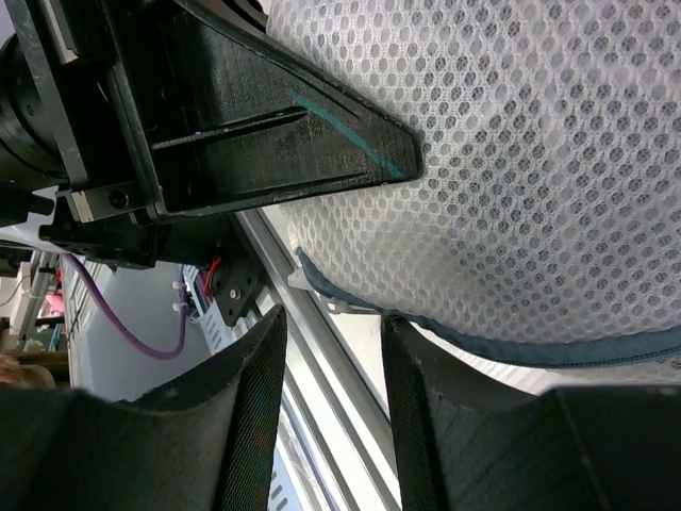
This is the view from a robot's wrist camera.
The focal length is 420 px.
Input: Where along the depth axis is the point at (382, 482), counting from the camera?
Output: Close to 25.7 centimeters.
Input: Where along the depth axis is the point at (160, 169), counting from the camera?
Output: Close to 12.9 centimeters.
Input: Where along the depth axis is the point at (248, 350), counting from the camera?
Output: Close to 10.1 centimeters.
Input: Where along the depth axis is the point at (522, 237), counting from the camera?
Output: Close to 10.2 centimeters.
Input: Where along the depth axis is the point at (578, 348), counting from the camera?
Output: Close to 10.7 centimeters.
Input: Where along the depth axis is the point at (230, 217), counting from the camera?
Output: Close to 42.6 centimeters.
